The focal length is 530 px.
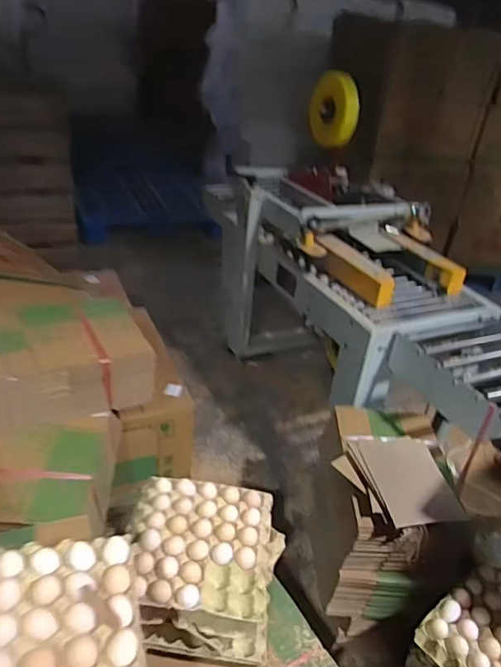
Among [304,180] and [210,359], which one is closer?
[304,180]

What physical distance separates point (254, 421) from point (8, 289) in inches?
52.86

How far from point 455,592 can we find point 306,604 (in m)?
0.535

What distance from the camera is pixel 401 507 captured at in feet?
3.836

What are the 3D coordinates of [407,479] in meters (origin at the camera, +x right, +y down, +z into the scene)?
(0.371, 0.344, 1.234)

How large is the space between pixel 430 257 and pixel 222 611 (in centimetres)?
114.5

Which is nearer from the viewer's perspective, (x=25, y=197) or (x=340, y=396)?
(x=340, y=396)

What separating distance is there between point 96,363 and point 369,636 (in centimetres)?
95.8

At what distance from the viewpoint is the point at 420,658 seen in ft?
3.583

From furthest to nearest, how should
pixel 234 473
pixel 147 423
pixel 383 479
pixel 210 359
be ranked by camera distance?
pixel 210 359 → pixel 234 473 → pixel 147 423 → pixel 383 479

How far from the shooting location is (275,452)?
222.7 centimetres

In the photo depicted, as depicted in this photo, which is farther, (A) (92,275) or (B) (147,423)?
(A) (92,275)

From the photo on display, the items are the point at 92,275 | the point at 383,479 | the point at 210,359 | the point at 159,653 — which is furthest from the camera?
the point at 210,359

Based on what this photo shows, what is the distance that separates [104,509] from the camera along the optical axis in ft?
3.917

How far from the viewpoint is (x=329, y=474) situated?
1390 mm

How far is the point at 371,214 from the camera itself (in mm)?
1742

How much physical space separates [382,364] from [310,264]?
43.7 cm

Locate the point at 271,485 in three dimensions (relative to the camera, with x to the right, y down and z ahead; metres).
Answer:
(0.074, 0.543, 1.872)

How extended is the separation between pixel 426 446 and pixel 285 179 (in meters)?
1.183

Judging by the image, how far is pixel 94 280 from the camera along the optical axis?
214.9 cm

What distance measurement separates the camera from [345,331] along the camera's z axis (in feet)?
5.017

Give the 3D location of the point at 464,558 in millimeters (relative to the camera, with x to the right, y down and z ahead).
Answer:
(489, 515, 1186)

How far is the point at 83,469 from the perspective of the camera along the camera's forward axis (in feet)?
3.789
